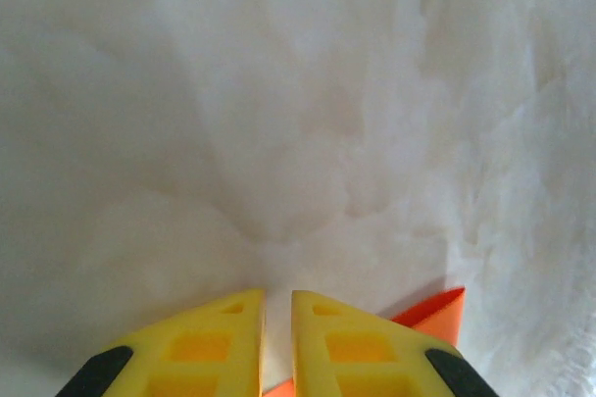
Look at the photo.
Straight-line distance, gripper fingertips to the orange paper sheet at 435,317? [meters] Close to 0.079 m.
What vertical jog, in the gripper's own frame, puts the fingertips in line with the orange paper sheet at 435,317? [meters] Go 0.040 m down.
